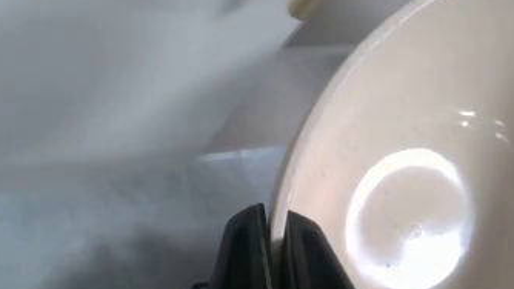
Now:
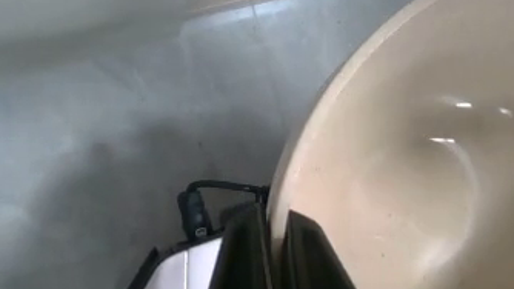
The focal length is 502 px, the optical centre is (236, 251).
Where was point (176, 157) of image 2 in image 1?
[167, 264]
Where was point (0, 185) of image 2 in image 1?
[10, 276]
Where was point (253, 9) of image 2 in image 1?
[238, 153]
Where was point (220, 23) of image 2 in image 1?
[212, 160]
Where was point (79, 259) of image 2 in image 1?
out of view
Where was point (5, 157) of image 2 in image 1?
[19, 252]
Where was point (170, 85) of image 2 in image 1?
[167, 204]
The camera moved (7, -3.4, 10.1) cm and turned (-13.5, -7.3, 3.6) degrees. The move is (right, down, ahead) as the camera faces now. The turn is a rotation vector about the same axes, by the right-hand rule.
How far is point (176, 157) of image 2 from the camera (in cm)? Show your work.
Match in image 1: (167, 264)
Lens distortion: small
Without the rotation = (167, 264) rotated by (13.5, 7.3, -3.6) degrees = (228, 147)
Parallax in x = 228 - 176 = 52 px
Pixels from centre = 228 - 236 = -8 px
Depth = (focal length × move right - pixels from centre × move ahead) / parallax = (502 × 7 - (-8) × 10.1) / 52 = (3514 - (-80.8)) / 52 = 3594.8 / 52 = 69.1 cm
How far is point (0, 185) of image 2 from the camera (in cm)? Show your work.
Match in image 1: (10, 276)
Lens distortion: small
Without the rotation = (10, 276) rotated by (13.5, 7.3, -3.6) degrees = (79, 170)
Parallax in x = 79 - 0 = 79 px
Pixels from centre = 79 - 236 = -157 px
Depth = (focal length × move right - pixels from centre × move ahead) / parallax = (502 × 7 - (-157) × 10.1) / 79 = (3514 - (-1585.7)) / 79 = 5099.7 / 79 = 64.6 cm
